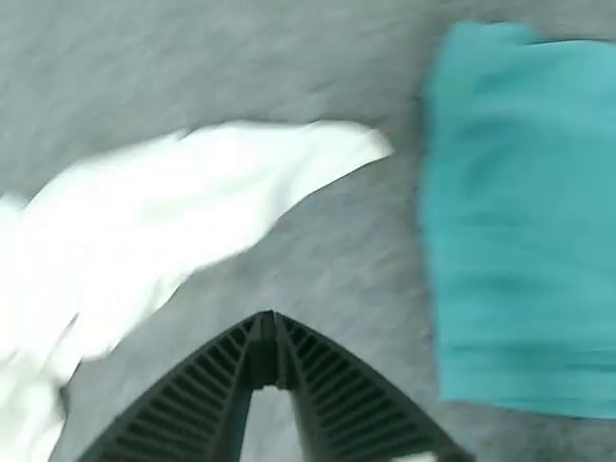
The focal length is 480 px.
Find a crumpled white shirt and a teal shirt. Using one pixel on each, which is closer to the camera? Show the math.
Crumpled white shirt: pixel (175, 223), depth ≈ 24.0 cm
Teal shirt: pixel (526, 223), depth ≈ 26.7 cm
Compare the depths: 24.0 < 26.7
Closer: crumpled white shirt
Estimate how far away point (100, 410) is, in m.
0.304
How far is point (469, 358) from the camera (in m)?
0.271
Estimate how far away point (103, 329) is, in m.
0.296
